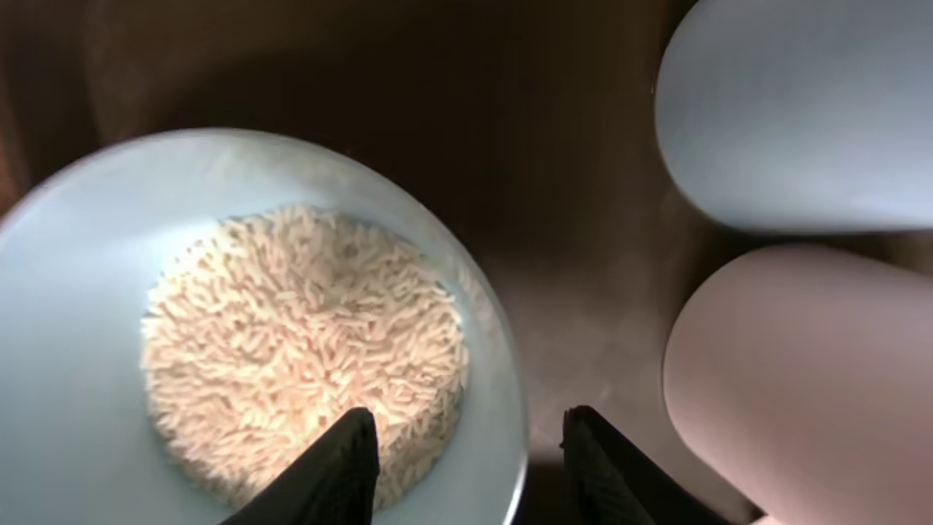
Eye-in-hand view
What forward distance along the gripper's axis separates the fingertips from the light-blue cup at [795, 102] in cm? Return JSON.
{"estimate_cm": 1.9}

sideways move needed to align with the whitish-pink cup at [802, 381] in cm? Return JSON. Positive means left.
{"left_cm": -7.0}

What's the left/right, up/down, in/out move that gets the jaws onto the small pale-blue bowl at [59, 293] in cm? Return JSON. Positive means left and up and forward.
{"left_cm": 9.4, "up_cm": 1.8, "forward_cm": 2.3}

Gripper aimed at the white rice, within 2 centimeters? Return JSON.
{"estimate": false}

